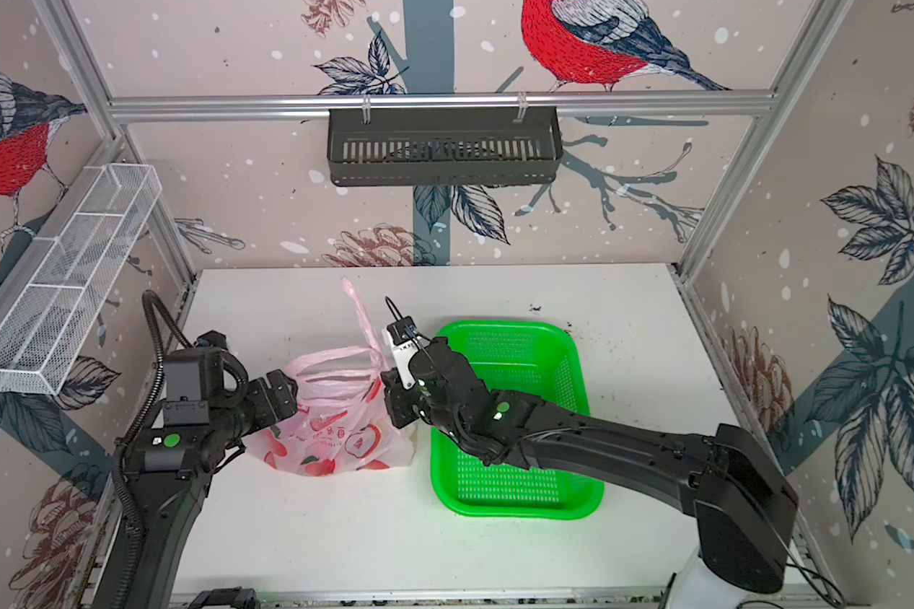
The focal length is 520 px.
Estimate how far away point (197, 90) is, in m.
0.952
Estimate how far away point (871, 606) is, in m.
0.783
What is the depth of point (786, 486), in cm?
48.9
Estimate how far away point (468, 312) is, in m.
1.210
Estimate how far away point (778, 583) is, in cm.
44.9
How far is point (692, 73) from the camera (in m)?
0.950
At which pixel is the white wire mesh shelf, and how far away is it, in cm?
(67, 275), 81.0 cm
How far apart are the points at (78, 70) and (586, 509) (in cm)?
109.5
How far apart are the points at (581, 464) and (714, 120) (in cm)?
81.4
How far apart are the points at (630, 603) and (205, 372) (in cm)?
72.0
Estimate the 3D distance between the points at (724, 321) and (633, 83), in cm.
55.0
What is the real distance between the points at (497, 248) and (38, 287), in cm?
90.3
